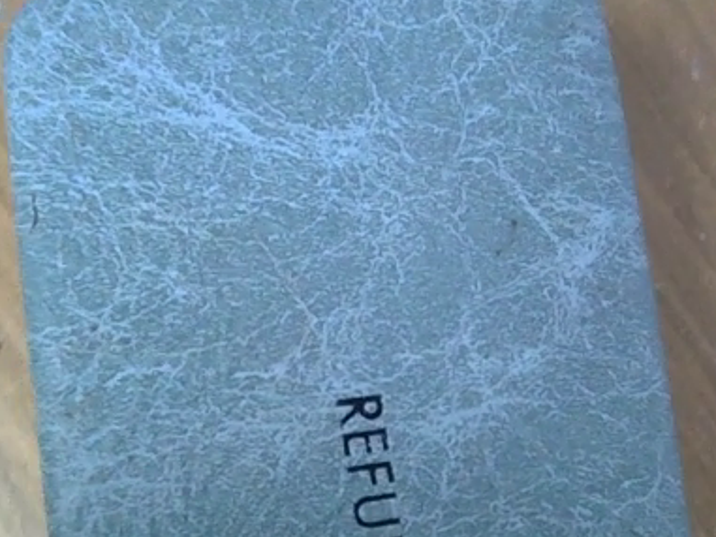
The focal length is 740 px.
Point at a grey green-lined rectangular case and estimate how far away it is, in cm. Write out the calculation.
Position in the image: (367, 515)
Endpoints: (40, 423), (659, 360)
Apparent size = sqrt((659 - 40)^2 + (423 - 360)^2) = 622 px
Real size ≈ 6.2 cm
Depth = focal length * real size / apparent size = 740 * 6.2 / 622 = 7.4 cm
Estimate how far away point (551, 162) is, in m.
0.08
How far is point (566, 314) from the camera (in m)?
0.08
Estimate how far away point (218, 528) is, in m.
0.07
